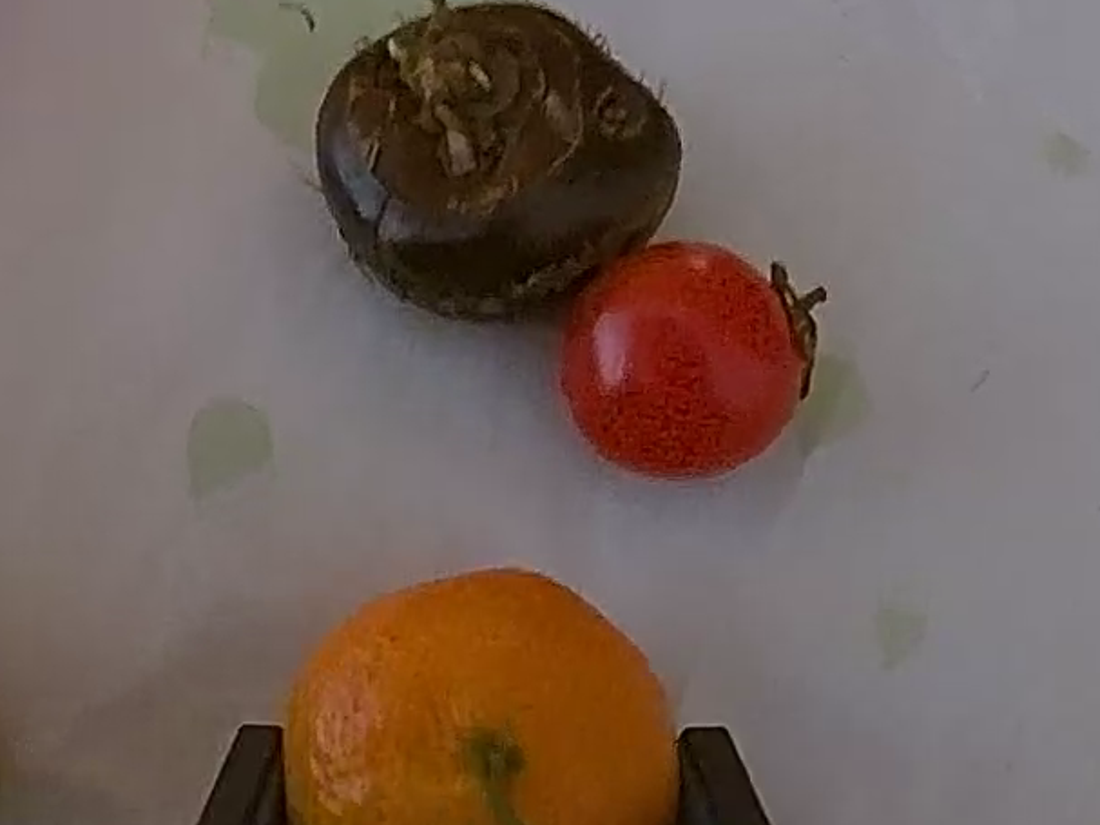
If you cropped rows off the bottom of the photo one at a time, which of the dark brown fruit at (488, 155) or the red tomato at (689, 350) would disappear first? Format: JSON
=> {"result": "the red tomato"}
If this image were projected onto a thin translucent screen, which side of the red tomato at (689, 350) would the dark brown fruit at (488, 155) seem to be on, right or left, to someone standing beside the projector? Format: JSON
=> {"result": "left"}
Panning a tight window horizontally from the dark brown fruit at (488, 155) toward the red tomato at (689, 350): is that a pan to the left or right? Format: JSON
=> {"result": "right"}
